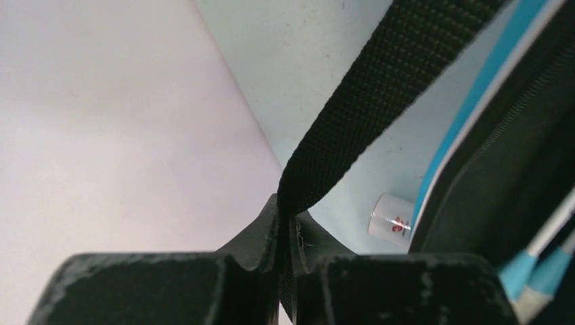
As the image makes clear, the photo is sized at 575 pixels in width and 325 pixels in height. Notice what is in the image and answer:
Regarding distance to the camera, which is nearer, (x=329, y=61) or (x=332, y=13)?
(x=332, y=13)

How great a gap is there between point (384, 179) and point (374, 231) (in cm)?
12.5

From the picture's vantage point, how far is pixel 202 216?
464 millimetres

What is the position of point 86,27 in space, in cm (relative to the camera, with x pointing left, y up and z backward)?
(26.0, 17.6, -37.1)

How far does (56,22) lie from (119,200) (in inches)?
9.14

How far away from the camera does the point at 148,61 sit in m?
0.42

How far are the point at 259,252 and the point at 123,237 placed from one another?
387 mm

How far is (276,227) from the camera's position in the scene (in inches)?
3.94

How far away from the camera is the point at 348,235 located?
1.843ft

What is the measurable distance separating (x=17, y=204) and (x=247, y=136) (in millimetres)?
320

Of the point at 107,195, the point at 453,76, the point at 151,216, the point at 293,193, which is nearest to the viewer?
the point at 293,193

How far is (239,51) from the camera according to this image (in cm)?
45.7

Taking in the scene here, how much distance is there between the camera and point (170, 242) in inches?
16.90

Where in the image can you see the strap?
[380, 88]

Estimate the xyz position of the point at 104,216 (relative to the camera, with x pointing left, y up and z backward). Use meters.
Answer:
(0.239, -0.069, -0.376)

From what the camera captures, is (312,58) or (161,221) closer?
(312,58)

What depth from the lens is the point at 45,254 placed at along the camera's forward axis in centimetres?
33.5

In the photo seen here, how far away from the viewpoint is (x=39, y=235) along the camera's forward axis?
0.33 m
